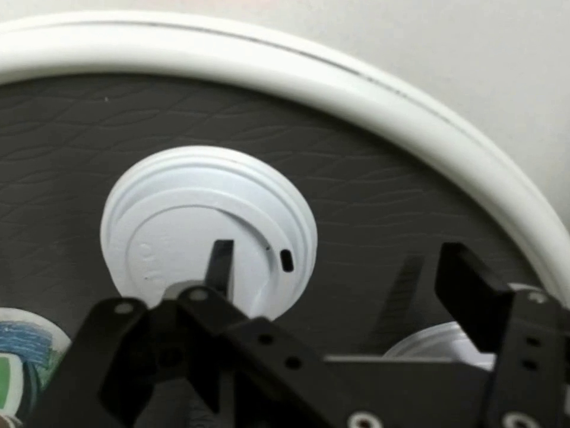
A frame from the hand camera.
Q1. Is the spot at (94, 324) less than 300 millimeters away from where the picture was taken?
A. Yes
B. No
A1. A. Yes

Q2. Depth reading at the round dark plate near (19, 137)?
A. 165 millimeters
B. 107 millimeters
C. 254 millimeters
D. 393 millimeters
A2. A. 165 millimeters

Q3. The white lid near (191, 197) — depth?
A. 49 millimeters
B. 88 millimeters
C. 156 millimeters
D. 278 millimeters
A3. C. 156 millimeters

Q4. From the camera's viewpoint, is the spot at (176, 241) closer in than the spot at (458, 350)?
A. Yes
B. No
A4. A. Yes

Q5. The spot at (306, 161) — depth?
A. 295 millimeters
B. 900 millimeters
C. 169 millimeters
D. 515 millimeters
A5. C. 169 millimeters

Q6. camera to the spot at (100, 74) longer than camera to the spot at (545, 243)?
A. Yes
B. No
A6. B. No

